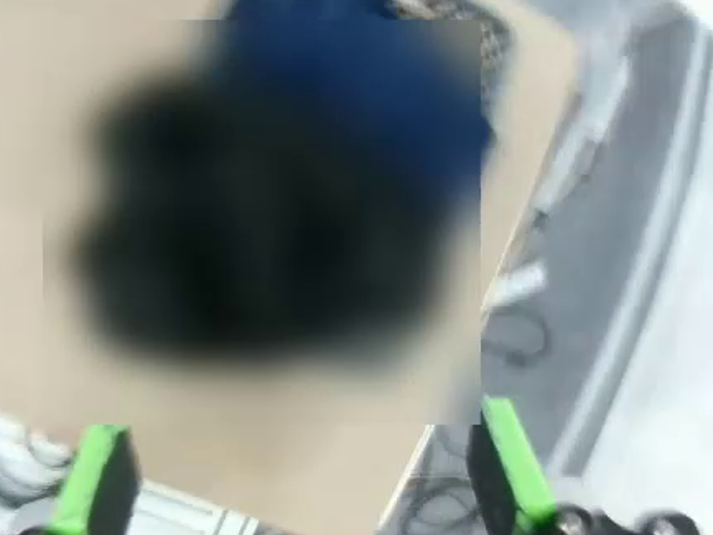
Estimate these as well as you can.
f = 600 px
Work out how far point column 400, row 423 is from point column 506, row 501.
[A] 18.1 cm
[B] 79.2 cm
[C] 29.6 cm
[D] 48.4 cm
[D]

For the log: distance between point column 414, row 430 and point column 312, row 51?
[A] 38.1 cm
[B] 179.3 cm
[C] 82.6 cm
[A]

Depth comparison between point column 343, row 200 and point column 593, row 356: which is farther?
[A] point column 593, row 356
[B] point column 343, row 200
[A]

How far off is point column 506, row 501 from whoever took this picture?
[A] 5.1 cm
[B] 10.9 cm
[B]

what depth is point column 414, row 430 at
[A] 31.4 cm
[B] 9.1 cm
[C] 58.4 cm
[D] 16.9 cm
[C]

